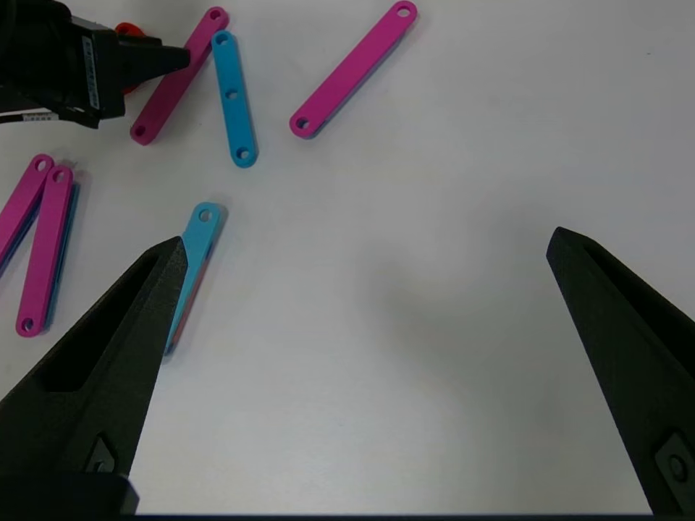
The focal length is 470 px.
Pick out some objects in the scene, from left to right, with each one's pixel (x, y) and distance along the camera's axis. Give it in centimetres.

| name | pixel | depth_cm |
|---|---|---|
| pink plastic strip | [46, 247] | 34.1 |
| pink plastic strip | [171, 88] | 36.6 |
| blue plastic strip | [203, 228] | 32.5 |
| blue plastic strip | [242, 145] | 34.2 |
| pink plastic strip | [357, 66] | 33.8 |

